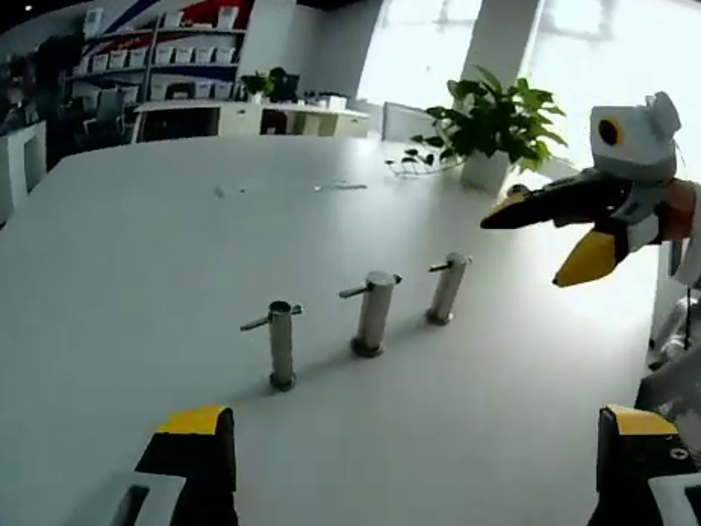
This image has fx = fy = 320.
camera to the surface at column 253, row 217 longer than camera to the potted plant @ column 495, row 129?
no

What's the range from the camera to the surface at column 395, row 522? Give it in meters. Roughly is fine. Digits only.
0.13

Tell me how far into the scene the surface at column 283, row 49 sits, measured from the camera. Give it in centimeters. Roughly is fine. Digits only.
441

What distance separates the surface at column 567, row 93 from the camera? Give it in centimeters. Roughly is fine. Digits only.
181

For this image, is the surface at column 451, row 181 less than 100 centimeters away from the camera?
yes

